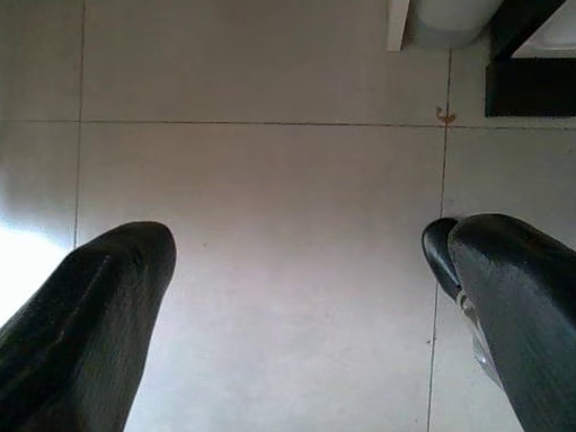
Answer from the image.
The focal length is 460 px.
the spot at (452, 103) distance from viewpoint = 59.7 centimeters
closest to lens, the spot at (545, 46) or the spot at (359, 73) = the spot at (545, 46)
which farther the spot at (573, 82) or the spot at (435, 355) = the spot at (435, 355)
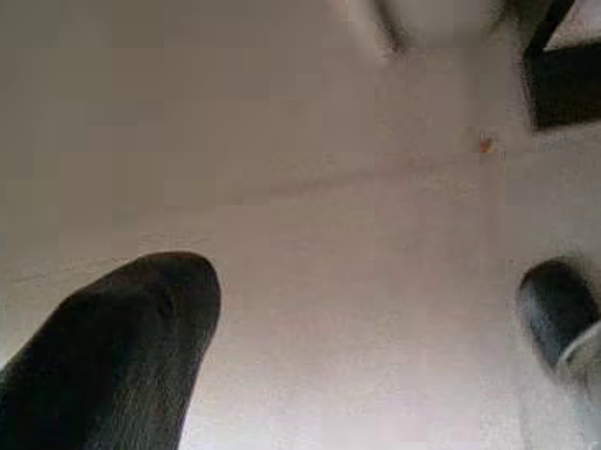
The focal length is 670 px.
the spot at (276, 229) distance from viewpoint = 63.0 centimeters
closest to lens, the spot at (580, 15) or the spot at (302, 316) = the spot at (580, 15)
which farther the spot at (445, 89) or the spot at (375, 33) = the spot at (445, 89)
